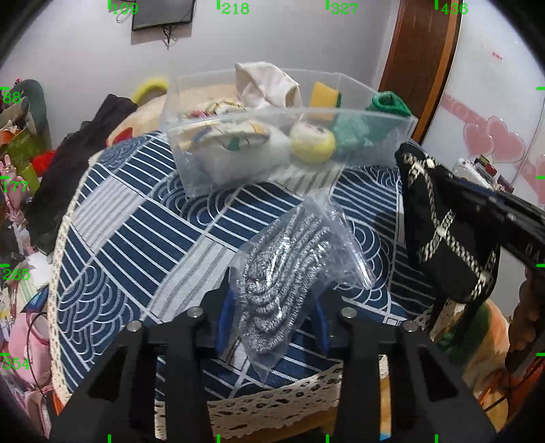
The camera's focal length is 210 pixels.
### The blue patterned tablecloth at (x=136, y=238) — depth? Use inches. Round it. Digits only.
6

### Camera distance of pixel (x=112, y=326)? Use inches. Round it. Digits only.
4

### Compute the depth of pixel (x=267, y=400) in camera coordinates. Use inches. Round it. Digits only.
3

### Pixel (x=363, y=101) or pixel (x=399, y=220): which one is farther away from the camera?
pixel (x=363, y=101)

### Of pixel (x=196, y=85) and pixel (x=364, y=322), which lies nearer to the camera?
pixel (x=364, y=322)

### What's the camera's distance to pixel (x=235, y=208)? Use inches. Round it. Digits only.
7

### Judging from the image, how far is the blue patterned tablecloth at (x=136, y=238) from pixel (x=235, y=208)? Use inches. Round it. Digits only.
3

